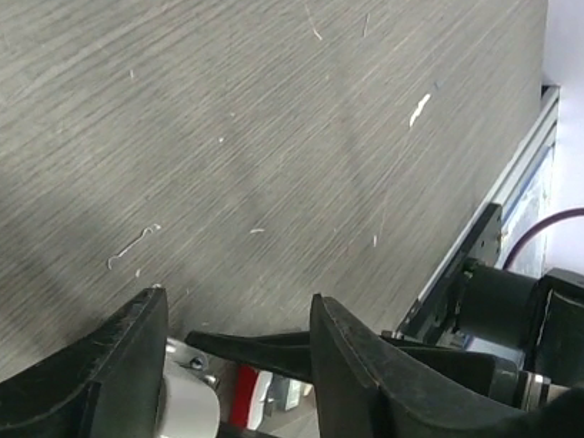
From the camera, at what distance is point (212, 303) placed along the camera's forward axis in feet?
0.794

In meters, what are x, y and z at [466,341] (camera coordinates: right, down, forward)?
(0.159, 0.113, 0.525)

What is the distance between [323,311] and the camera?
4.96 inches

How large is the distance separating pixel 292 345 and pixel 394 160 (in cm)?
16.1

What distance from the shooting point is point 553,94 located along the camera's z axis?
66.2 cm

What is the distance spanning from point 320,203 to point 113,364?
0.706 ft

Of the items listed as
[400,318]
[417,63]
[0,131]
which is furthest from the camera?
[400,318]

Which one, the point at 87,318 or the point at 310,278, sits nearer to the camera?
the point at 87,318

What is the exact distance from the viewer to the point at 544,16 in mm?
564

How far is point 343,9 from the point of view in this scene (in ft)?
0.911

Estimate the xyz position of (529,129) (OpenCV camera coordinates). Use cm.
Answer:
(24.7, -9.4, 61.1)

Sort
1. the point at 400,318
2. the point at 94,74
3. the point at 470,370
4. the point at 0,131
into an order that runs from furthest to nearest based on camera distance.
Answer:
the point at 400,318 > the point at 470,370 > the point at 94,74 > the point at 0,131

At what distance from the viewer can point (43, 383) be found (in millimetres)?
80

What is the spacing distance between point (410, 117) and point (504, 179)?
246mm

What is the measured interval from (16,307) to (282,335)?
129 millimetres

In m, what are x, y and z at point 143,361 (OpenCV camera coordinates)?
(-0.030, 0.029, 0.109)

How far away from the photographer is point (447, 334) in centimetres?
48.6

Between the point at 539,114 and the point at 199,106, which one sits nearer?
the point at 199,106

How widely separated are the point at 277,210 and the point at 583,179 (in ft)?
1.916

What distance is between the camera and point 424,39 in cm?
35.9

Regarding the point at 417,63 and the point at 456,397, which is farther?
the point at 417,63

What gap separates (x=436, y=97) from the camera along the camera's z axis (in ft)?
1.291

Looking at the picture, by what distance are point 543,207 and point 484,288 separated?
31.0 cm
